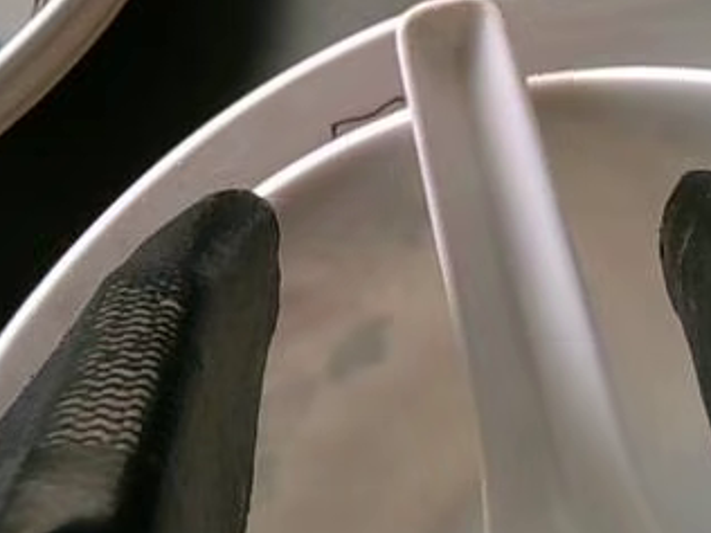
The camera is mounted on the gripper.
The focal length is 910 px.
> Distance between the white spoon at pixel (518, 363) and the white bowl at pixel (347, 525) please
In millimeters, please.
It's about 40 millimeters.
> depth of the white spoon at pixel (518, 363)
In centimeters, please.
10.5 centimeters.
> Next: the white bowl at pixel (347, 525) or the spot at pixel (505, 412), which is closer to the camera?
The spot at pixel (505, 412), it seems.
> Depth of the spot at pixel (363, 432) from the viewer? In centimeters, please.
It's 12.9 centimeters away.
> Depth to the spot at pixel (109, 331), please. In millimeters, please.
I'd say 71 millimeters.
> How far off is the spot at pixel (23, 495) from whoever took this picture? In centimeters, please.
Around 6.0 centimeters.
